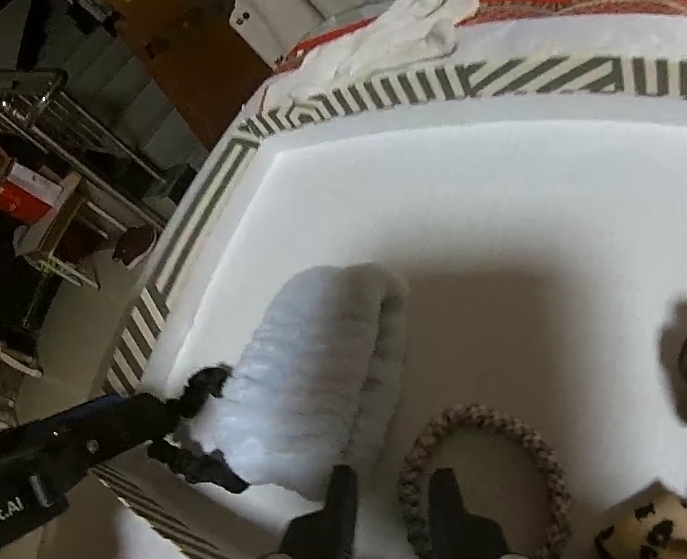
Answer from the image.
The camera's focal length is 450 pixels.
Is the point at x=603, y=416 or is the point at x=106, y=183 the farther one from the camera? The point at x=106, y=183
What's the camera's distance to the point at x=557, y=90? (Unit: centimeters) 17.3 cm
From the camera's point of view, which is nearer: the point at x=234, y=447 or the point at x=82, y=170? The point at x=234, y=447
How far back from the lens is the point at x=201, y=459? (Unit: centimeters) 18.1 cm
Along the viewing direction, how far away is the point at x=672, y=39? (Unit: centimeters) 18.7 cm
